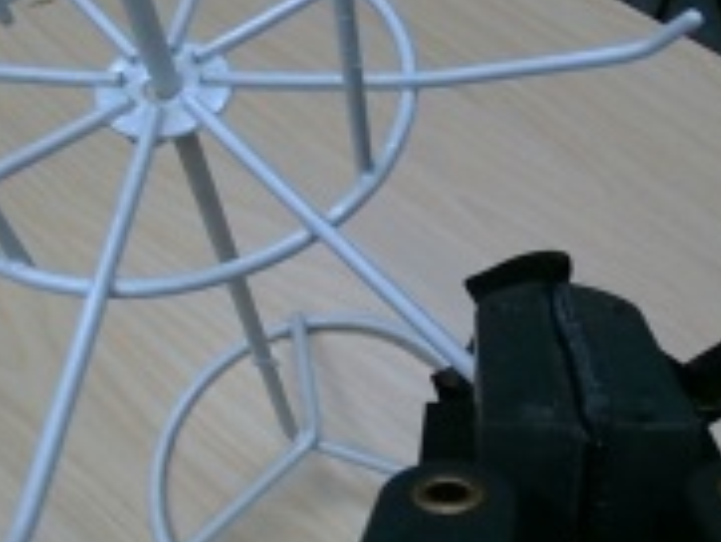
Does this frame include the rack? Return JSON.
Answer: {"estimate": true}
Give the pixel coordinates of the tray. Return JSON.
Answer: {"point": null}
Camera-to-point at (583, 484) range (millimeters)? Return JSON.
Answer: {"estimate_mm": 78}
